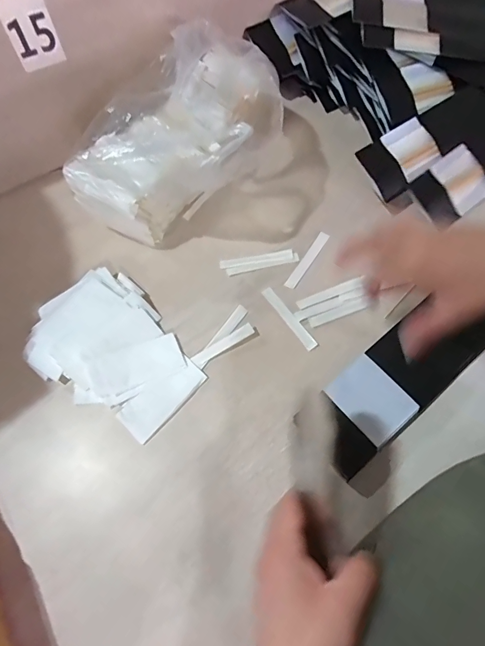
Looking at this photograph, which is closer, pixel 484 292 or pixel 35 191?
pixel 484 292

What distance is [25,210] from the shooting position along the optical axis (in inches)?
21.05

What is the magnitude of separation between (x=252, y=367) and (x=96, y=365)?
17.1cm

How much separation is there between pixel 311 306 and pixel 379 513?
22.4cm

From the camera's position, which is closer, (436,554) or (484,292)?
(436,554)

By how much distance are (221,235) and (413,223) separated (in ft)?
0.776

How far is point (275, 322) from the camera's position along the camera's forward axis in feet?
1.448

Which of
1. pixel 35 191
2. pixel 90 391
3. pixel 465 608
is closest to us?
pixel 465 608

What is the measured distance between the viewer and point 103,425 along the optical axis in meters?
0.408

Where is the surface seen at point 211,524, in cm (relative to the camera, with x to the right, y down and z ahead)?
(-3.0, 19.5, 36.4)

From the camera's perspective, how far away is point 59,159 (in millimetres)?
533

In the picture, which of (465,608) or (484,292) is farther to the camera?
(484,292)

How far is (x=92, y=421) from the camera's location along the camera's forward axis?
41.0 centimetres

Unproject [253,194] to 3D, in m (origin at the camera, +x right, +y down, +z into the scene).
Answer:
(0.015, -0.177, 0.519)

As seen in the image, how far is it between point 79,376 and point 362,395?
0.994 ft

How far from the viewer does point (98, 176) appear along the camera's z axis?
424 mm

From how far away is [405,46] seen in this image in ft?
1.663

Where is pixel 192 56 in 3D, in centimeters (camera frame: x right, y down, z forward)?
(-5.8, -30.8, 43.7)

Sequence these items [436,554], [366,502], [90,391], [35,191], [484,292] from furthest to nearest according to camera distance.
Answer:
1. [35,191]
2. [90,391]
3. [366,502]
4. [484,292]
5. [436,554]

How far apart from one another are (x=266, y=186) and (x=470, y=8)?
0.384 meters

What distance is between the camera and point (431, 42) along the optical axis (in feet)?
1.631

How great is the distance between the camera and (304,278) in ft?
1.510

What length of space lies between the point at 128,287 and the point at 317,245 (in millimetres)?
237
